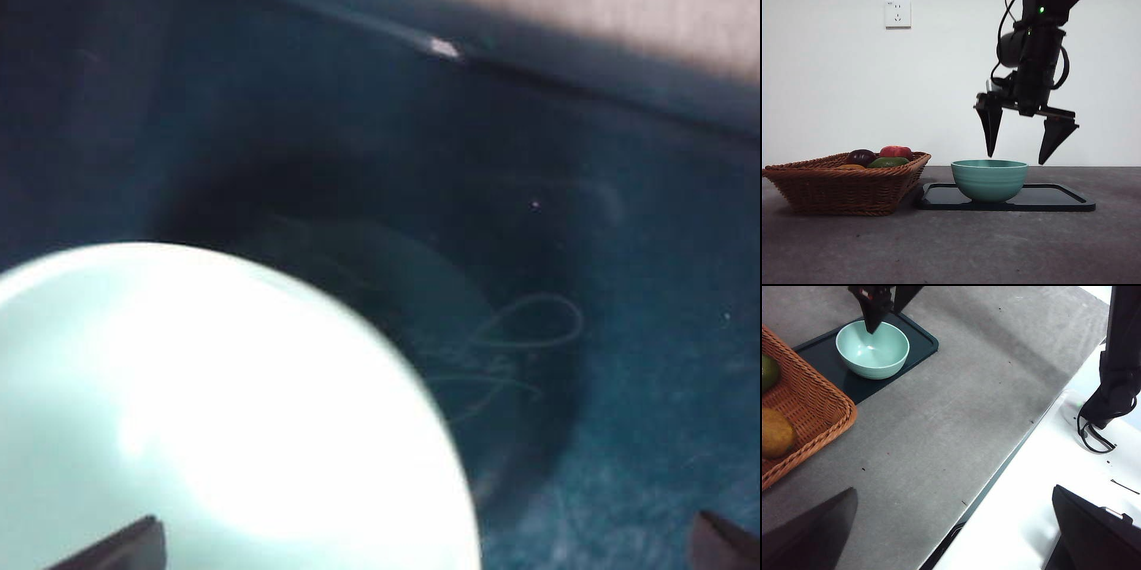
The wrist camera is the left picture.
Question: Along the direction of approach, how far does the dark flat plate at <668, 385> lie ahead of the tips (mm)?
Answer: 54 millimeters

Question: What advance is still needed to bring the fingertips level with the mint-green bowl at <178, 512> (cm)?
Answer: 6.3 centimeters

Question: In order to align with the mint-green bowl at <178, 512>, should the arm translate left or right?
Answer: left

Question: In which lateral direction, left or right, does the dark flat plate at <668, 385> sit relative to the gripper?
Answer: right

